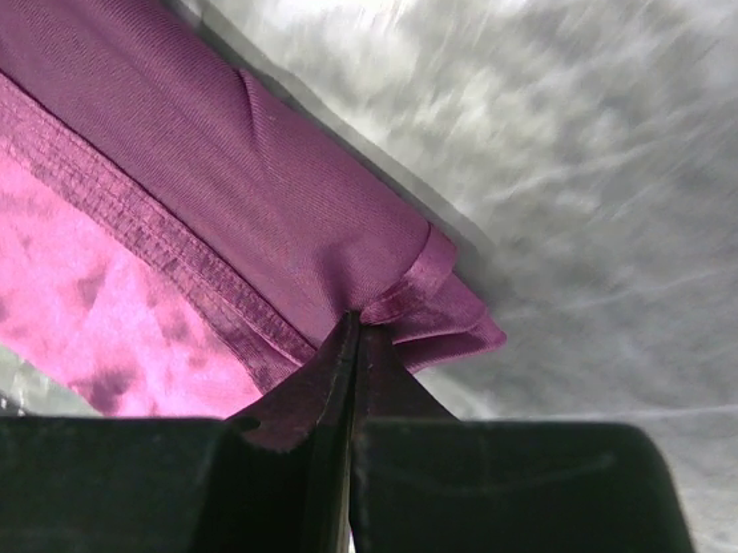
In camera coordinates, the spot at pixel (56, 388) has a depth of 25.3 cm.
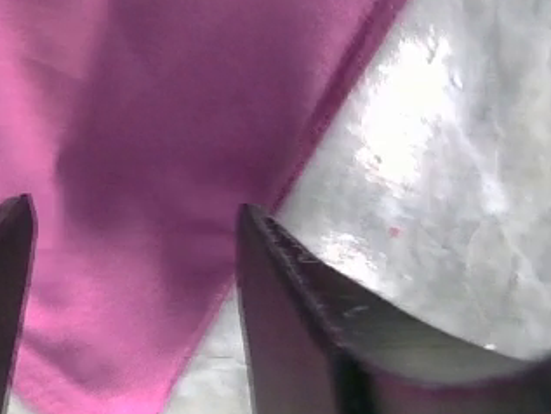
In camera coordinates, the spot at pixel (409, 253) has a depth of 18.1 cm.
